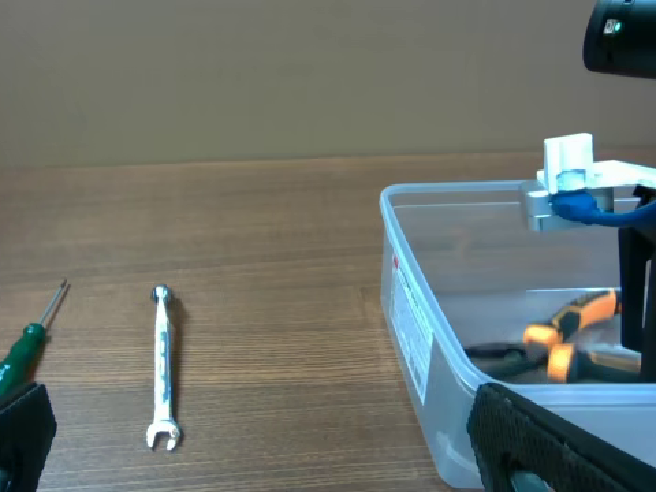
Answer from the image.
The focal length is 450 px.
Current distance from fingertips to the green-handled screwdriver at (10, 371)?
Answer:
roughly 270mm
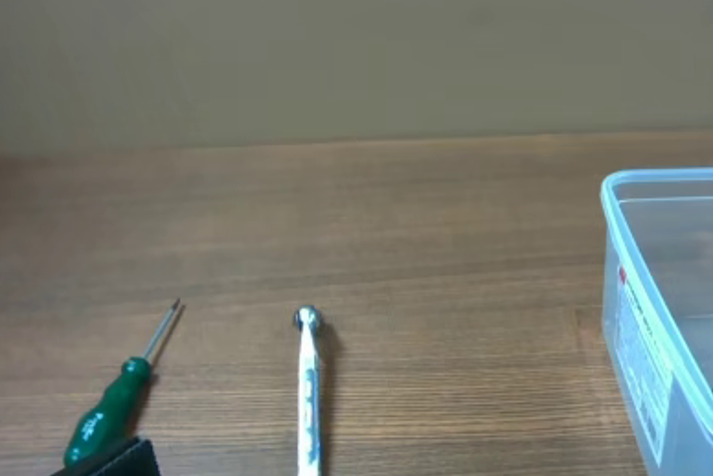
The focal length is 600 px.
Current distance from fingertips to the green-handled screwdriver at (100, 430)?
Answer:
roughly 267mm
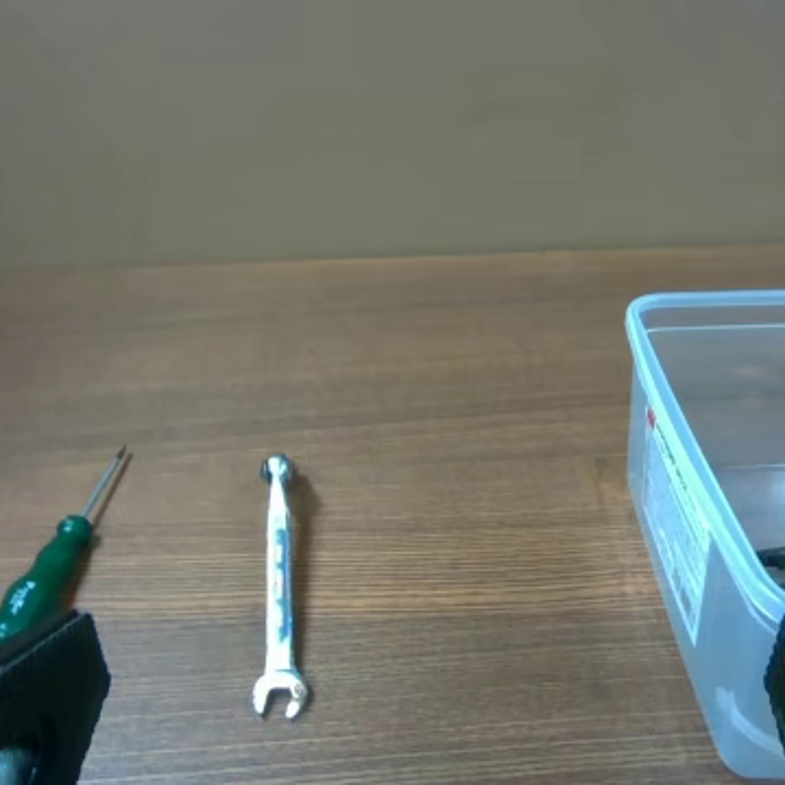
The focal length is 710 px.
Current distance from fingertips to the green-handled screwdriver at (31, 602)?
Answer:
roughly 267mm
